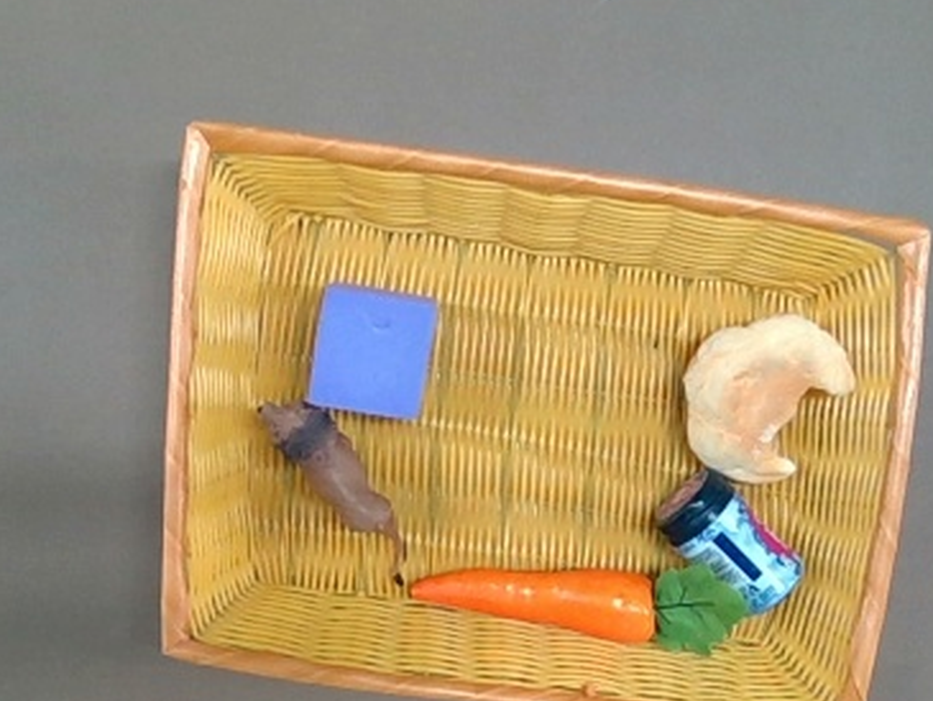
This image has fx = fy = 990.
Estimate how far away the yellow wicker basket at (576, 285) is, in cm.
52.4
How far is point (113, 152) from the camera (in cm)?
56.1
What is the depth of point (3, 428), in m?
0.58
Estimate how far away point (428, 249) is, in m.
0.56
